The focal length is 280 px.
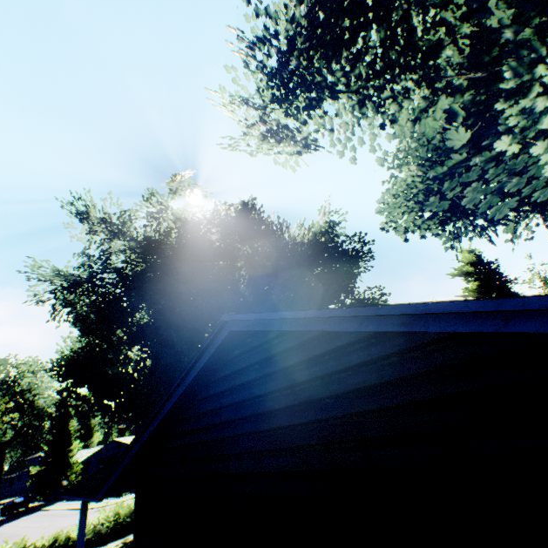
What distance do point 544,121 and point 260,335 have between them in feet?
23.2

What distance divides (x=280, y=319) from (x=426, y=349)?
151 centimetres

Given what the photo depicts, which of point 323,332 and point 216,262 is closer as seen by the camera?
point 323,332

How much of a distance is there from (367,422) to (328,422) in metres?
0.50

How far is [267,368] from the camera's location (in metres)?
4.03

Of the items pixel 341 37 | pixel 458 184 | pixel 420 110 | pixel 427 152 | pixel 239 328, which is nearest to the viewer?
pixel 239 328

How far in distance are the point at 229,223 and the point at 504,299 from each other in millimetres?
21308

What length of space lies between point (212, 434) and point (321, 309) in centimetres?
340

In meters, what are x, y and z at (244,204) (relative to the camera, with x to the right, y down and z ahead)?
(-2.30, -5.35, 21.48)

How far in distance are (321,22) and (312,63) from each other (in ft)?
5.96

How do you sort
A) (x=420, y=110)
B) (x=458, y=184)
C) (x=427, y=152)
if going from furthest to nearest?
(x=427, y=152) > (x=458, y=184) > (x=420, y=110)

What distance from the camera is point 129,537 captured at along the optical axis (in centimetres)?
1651

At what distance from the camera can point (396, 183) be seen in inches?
501

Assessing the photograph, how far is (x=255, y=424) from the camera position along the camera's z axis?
13.0 feet

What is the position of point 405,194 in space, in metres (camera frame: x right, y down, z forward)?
(5.62, -3.38, 11.92)

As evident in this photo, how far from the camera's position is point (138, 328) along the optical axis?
59.9 ft

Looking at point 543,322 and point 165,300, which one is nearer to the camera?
point 543,322

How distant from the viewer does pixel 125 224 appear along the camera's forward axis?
20541 mm

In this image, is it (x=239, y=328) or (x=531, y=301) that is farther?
(x=239, y=328)

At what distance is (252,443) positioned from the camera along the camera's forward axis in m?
3.96

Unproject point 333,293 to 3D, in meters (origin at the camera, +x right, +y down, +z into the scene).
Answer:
(4.81, 1.59, 22.72)

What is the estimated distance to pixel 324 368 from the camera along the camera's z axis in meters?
3.31

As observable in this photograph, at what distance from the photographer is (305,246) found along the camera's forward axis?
22.2 meters
